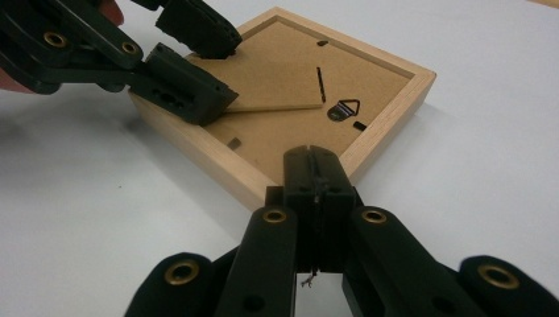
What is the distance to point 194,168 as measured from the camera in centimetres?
15.8

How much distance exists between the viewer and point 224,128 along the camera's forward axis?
0.139 metres

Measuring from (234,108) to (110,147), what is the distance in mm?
83

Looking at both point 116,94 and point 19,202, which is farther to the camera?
point 116,94

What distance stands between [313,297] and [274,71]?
0.378 ft

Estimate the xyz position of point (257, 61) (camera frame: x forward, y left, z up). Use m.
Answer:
(0.169, 0.013, 0.057)

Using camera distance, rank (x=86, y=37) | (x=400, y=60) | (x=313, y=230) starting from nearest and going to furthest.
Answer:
1. (x=313, y=230)
2. (x=86, y=37)
3. (x=400, y=60)

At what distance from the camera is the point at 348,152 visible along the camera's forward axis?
114mm

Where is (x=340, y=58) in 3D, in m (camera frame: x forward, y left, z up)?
(0.173, -0.037, 0.060)

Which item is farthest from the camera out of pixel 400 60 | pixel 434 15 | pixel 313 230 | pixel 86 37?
pixel 434 15

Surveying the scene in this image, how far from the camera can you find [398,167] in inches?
6.19

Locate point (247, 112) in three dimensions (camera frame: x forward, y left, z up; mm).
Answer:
(145, 16, 23)

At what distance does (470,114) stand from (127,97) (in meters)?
0.226

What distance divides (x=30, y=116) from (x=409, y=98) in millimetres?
230

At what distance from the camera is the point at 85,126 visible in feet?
0.586

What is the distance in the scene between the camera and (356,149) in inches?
4.63

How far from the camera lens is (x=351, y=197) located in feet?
0.228

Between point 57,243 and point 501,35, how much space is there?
1.106ft

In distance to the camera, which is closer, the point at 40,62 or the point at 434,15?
the point at 40,62

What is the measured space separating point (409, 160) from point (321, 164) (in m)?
0.100

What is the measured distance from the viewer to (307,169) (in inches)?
3.13

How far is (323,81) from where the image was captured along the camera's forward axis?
160 mm

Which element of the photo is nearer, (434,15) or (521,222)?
(521,222)
